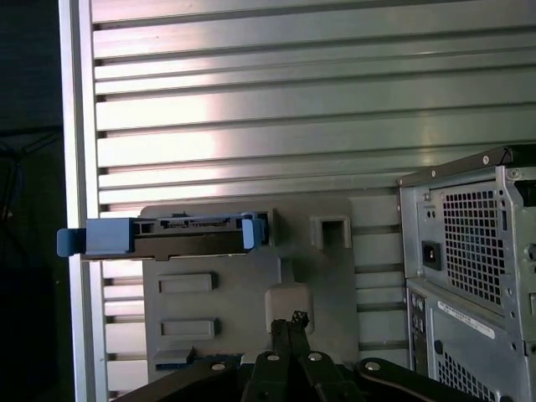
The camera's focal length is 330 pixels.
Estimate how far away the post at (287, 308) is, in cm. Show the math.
Real size ≈ 2.9 cm
Opposite edges: (265, 308), (313, 308)
Size in pixels = 313 - 265 = 48 px
Depth = focal length · real size / size in pixels = 330 · 2.9 / 48 = 19.9 cm
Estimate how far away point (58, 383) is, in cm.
116.5
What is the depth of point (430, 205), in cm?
29.8
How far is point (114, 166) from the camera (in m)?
0.36
